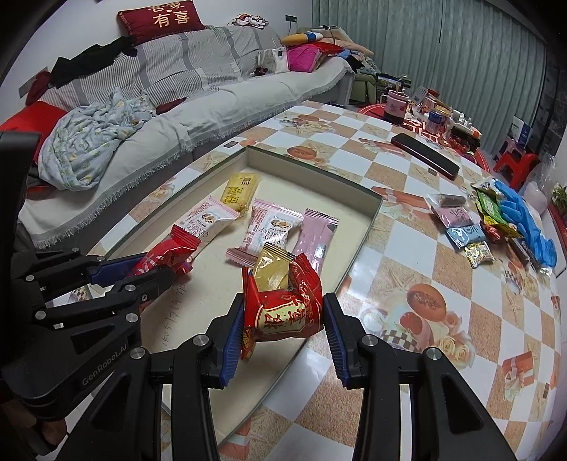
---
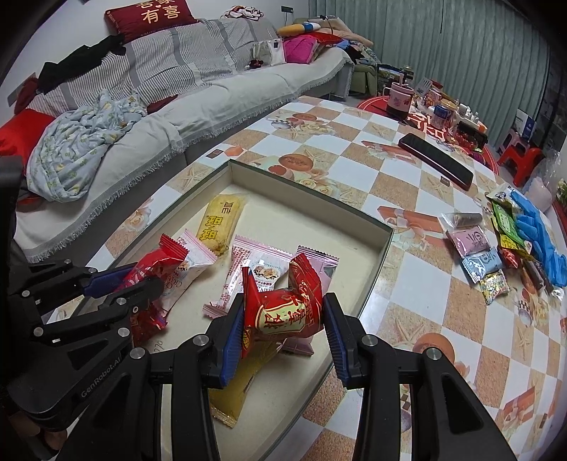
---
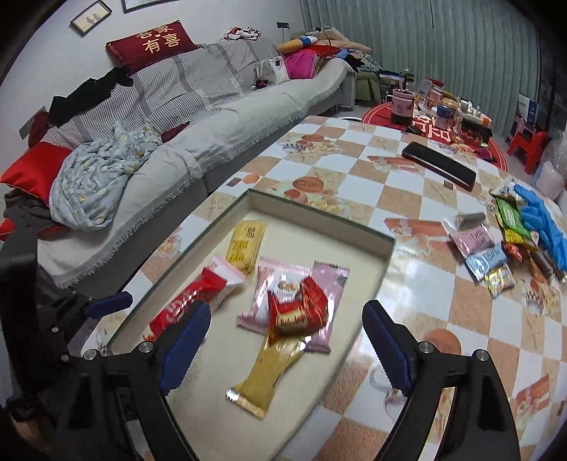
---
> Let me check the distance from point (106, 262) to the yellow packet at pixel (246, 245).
77.8cm
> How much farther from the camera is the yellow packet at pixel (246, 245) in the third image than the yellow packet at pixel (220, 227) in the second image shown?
4.7cm
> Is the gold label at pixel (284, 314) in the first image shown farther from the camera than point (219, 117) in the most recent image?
nope
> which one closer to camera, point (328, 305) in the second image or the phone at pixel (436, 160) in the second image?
point (328, 305) in the second image
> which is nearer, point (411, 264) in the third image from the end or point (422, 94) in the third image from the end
point (411, 264) in the third image from the end
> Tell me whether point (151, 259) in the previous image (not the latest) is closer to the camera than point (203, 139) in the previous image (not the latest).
yep
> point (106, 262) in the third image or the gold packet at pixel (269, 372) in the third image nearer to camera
the gold packet at pixel (269, 372) in the third image
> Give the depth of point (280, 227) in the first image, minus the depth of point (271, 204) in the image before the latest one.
-3.7cm
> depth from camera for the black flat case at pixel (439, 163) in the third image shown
32.9cm
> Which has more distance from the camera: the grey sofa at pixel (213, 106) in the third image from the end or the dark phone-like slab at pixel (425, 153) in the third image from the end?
the grey sofa
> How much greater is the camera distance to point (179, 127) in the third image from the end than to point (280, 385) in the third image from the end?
64.0cm
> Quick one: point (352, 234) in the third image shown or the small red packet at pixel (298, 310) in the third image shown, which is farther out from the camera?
point (352, 234) in the third image shown
